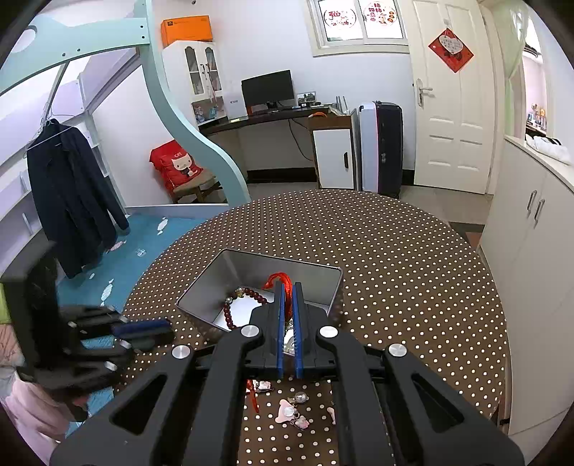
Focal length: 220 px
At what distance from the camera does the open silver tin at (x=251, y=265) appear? 25.3 centimeters
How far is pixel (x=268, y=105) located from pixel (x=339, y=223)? 201.6 centimeters
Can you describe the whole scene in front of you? I'm looking at a room with a table covered by a dark polka-dot cloth, with an open container holding beads and some small items lying near it. Behind it are a desk with a monitor, a suitcase and a white door, with dark clothes hanging on the left and white cabinets on the right. Another robotic hand or gripper reaches in from the left.
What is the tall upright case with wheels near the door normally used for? It is normally used for carrying clothes and belongings when travelling.
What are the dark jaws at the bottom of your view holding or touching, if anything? A red string or cord, it appears.
